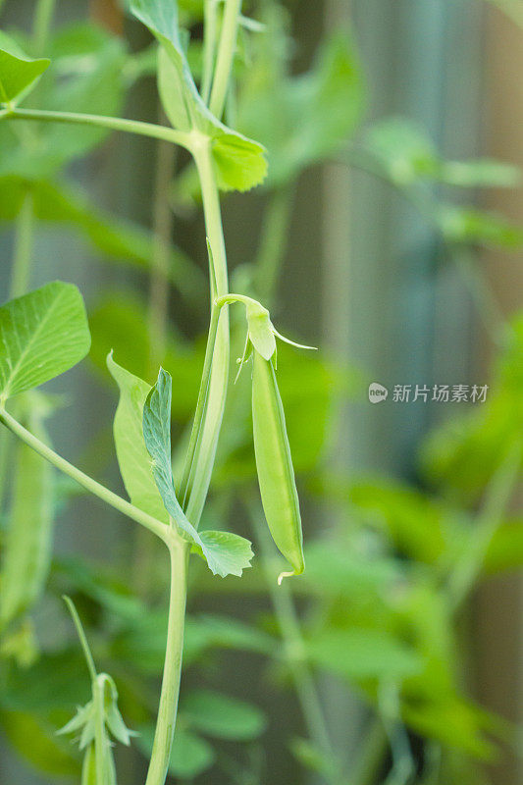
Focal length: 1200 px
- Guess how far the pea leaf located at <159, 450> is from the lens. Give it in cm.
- Around 34.8 cm.
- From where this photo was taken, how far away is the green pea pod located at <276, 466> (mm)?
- Around 344 mm.
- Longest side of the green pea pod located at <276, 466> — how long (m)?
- Around 0.065 m.
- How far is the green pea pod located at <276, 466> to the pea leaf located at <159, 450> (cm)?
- Around 3.4 cm.
